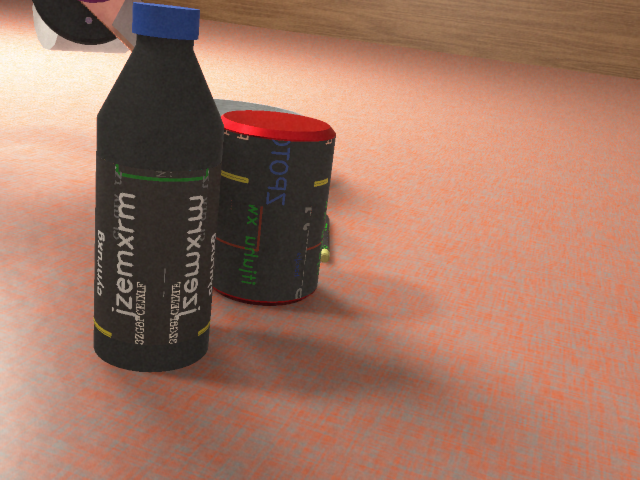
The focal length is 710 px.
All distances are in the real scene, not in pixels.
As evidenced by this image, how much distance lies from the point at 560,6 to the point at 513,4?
218 mm

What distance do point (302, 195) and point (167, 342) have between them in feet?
0.403

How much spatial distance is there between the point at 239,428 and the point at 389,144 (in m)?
0.738

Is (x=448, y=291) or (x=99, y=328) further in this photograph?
(x=448, y=291)

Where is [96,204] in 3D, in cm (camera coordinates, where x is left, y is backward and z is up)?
(10.7, -33.7, 1.7)

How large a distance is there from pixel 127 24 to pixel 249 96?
828mm

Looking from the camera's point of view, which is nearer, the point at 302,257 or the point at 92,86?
the point at 302,257

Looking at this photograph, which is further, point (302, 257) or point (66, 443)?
point (302, 257)

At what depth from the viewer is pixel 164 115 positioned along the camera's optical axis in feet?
1.023

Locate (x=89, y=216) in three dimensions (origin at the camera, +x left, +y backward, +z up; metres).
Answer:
(0.183, -0.560, 0.019)

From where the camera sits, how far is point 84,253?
0.486 meters

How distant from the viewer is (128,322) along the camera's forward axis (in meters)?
0.340

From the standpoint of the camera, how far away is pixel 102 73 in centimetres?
136.1

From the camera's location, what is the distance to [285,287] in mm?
434

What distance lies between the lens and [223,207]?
1.392 ft

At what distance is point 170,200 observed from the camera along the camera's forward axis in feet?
1.057

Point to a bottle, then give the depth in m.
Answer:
(157, 199), 0.320 m

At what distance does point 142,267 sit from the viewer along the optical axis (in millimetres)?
330
